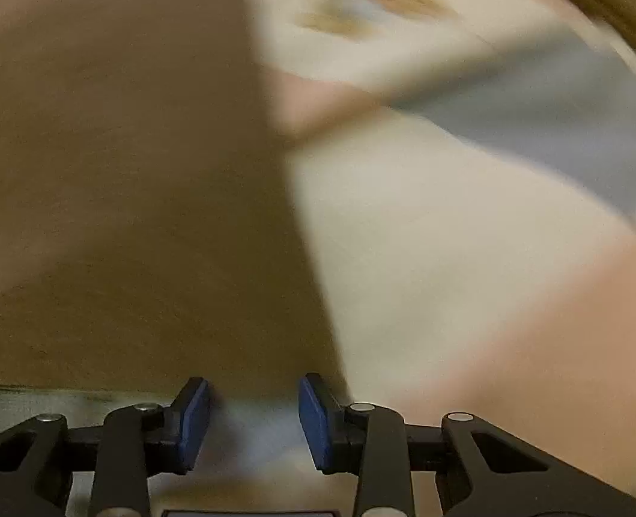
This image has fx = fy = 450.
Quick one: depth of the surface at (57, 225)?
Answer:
It's 171 millimetres away.
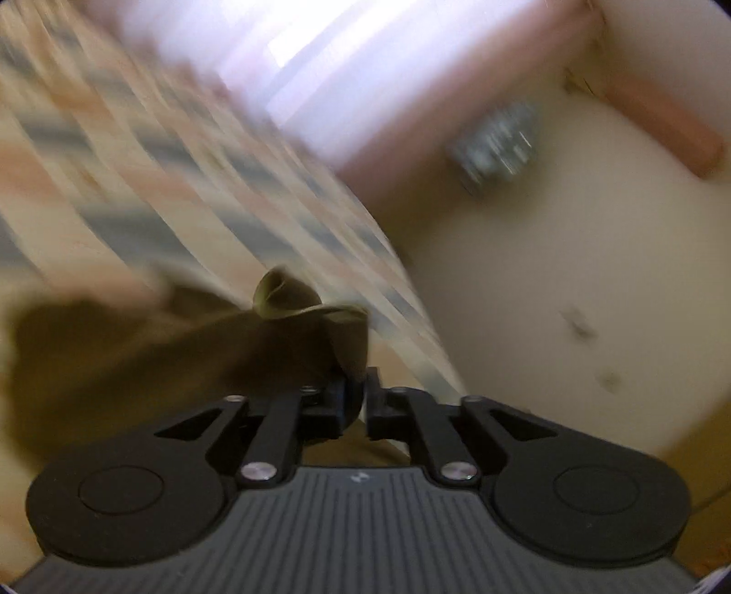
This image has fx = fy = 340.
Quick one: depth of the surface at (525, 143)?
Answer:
It's 1870 millimetres away.
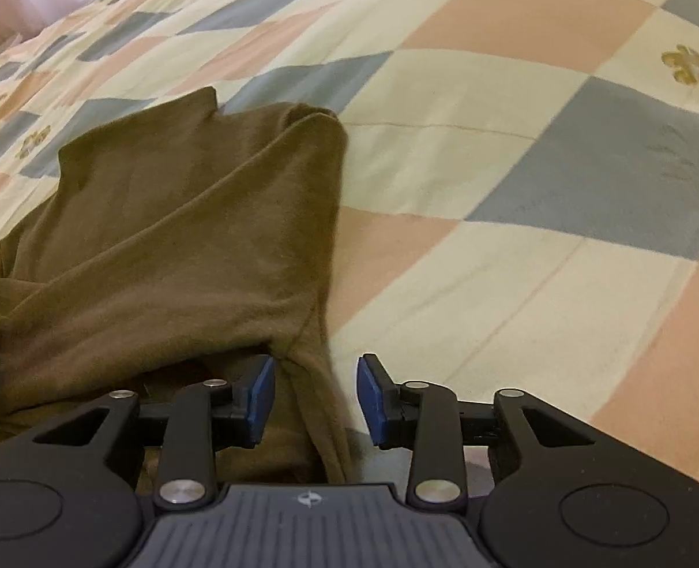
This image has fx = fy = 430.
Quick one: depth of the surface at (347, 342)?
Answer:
It's 219 millimetres away.
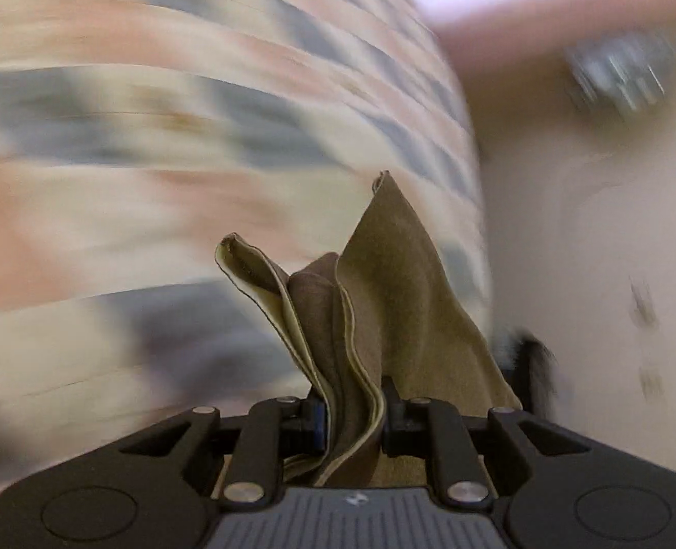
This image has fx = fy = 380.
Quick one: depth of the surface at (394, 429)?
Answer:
It's 96 millimetres away.
